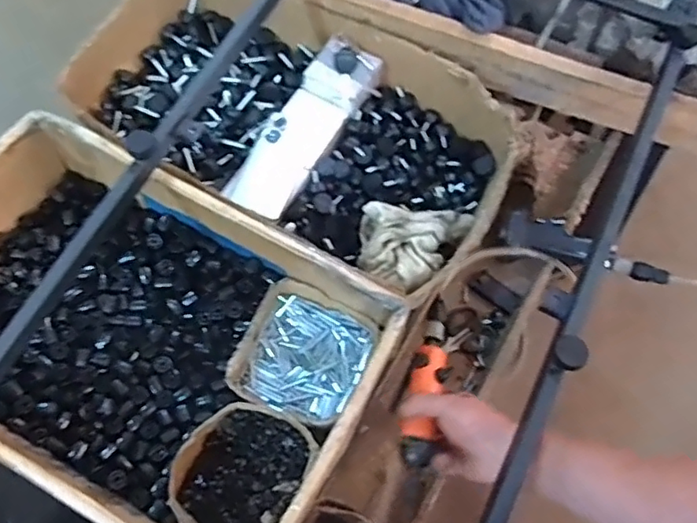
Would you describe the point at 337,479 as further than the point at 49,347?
Yes

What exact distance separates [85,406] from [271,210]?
343 mm

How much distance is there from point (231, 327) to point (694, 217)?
1302 millimetres

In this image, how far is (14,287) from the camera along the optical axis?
0.73 meters

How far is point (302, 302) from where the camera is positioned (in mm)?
766

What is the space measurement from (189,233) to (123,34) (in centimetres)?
33.3

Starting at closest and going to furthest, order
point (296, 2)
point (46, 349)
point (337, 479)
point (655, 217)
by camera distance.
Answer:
1. point (46, 349)
2. point (337, 479)
3. point (296, 2)
4. point (655, 217)

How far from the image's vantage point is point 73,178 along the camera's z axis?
2.608 feet

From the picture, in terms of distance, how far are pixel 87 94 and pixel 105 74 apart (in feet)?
0.14

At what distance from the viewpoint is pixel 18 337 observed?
1.821 feet

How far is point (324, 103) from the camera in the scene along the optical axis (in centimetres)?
85.4

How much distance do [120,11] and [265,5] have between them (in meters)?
0.25

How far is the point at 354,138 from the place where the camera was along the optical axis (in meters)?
0.86

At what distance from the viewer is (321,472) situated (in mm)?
569

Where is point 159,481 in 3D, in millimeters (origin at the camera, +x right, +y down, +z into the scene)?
(-225, 262, 684)

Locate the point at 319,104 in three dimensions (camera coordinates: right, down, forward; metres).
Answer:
(-0.043, -0.223, 0.855)

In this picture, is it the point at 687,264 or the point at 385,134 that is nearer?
the point at 385,134

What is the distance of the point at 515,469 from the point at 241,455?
1.008 feet

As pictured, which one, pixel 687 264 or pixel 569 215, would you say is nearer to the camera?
pixel 569 215

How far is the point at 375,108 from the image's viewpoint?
0.88 meters

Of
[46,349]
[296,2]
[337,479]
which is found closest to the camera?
[46,349]

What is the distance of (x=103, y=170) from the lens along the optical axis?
0.77 metres

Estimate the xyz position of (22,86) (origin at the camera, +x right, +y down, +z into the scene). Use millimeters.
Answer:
(-1011, -544, 1783)
